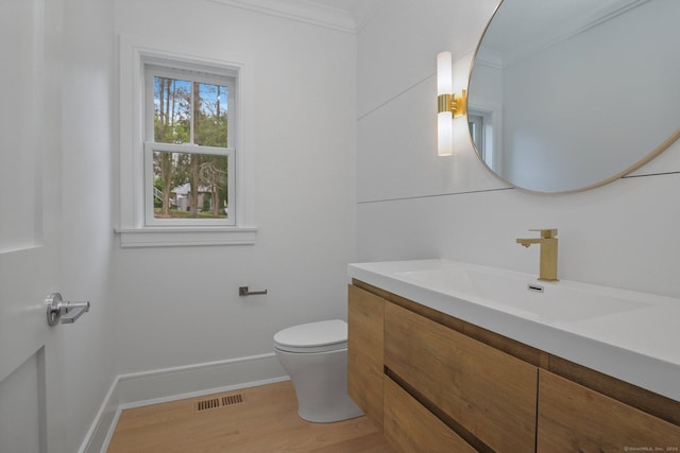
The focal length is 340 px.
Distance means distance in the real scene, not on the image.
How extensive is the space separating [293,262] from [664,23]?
197 centimetres

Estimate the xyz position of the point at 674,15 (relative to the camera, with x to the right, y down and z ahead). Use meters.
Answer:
(0.80, -0.51, 0.81)

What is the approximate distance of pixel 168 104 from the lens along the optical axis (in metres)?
2.13

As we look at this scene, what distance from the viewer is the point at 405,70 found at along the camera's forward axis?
1856 millimetres

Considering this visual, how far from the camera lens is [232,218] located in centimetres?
224

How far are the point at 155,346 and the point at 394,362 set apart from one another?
159 cm

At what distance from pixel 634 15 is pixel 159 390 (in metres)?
2.62

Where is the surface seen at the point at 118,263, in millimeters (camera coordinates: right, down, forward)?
(-1254, 211, 1908)

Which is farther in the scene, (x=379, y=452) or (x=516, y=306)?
(x=379, y=452)

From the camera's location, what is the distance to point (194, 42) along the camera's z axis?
6.64ft

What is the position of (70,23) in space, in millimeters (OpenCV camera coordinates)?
(-997, -751, 1247)

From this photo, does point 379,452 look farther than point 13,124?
Yes

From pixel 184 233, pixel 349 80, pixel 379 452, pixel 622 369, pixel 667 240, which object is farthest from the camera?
pixel 349 80

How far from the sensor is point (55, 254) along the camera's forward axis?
720mm

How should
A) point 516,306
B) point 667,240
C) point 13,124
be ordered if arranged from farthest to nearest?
point 516,306, point 667,240, point 13,124

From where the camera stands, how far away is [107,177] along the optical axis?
1.75 meters

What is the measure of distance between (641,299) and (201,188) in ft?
7.21

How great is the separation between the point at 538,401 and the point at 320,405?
1.40 meters

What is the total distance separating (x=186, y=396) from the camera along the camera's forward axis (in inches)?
79.4

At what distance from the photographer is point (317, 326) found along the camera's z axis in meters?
1.96

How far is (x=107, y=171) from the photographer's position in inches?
68.9

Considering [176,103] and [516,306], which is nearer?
[516,306]

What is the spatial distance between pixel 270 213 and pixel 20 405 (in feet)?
5.53
